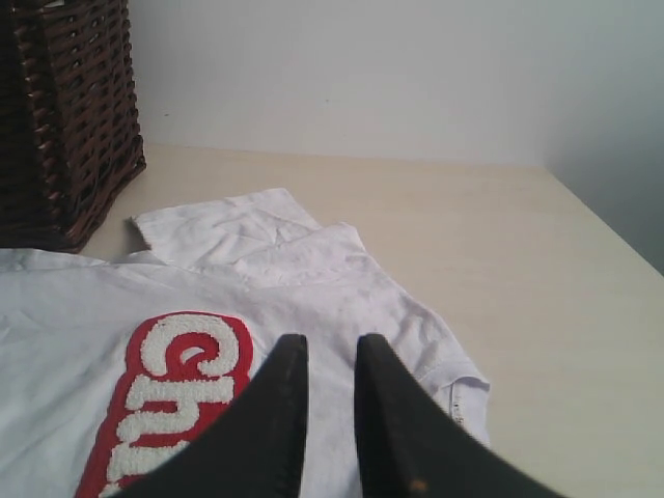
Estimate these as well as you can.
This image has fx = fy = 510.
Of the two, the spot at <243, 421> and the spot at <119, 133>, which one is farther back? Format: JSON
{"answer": "spot at <119, 133>"}
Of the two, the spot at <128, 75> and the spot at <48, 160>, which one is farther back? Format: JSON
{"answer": "spot at <128, 75>"}
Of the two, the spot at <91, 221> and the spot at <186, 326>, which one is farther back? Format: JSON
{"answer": "spot at <91, 221>"}
